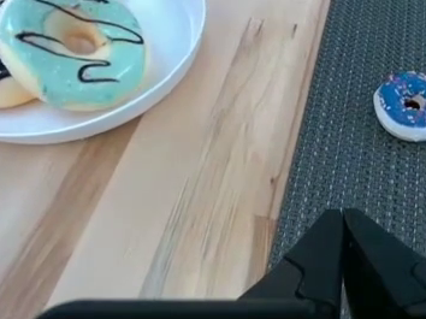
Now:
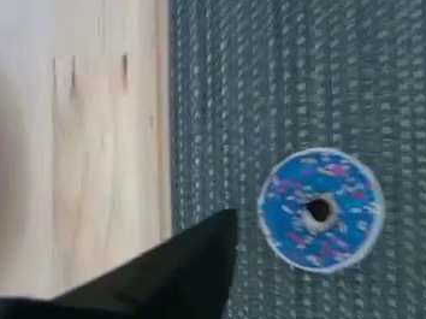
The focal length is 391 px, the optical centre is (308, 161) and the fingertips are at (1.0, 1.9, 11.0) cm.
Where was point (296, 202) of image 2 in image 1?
[403, 90]
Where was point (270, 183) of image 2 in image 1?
[388, 78]
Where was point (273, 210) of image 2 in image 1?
[388, 90]
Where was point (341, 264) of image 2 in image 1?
out of view
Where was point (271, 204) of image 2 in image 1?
[387, 87]
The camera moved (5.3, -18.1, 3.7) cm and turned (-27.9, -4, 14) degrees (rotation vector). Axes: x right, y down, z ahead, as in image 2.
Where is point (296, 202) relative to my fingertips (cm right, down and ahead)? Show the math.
Match in image 1: (403, 90)
Lens distortion: small
Corrected for the turn = (403, 90) rotated by (27.9, 4, -14) degrees = (409, -184)
Shift in y = -184 - 202 = -386 px
Pixels from centre = -184 - 161 = -345 px
Depth = (focal length * move down - pixels from centre * move ahead) / shift = (391 * (-18.1) - (-345) * 3.7) / (-386) = (-7077.1 - (-1276.5)) / (-386) = -5800.6 / (-386) = 15.0 cm
Right of the camera = (x - centre x) * depth / focal length = (296 - 308) * 15.0 / 391 = -0.5 cm
Down from the camera = (y - centre y) * depth / focal length = (202 - 161) * 15.0 / 391 = 1.6 cm
From the fingertips = (right, down, depth) - fingertips = (-0.5, 1.6, 15.0) - (1.0, 1.9, 11.0) = (-1.5, -0.3, 4.0) cm
Between the fingers? no
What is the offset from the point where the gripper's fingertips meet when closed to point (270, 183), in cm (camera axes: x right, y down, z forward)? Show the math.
Match in image 1: (388, 78)
Lens distortion: small
Corrected for the turn = (388, 78) rotated by (27.9, 4, -14) degrees = (387, -197)
Shift in y = -197 - 183 = -380 px
Pixels from centre = -197 - 161 = -358 px
Depth = (focal length * move down - pixels from centre * move ahead) / shift = (391 * (-18.1) - (-358) * 3.7) / (-380) = (-7077.1 - (-1324.6)) / (-380) = -5752.5 / (-380) = 15.1 cm
Right of the camera = (x - centre x) * depth / focal length = (270 - 308) * 15.1 / 391 = -1.5 cm
Down from the camera = (y - centre y) * depth / focal length = (183 - 161) * 15.1 / 391 = 0.8 cm
From the fingertips = (right, down, depth) - fingertips = (-1.5, 0.8, 15.1) - (1.0, 1.9, 11.0) = (-2.5, -1.1, 4.1) cm
Between the fingers? no
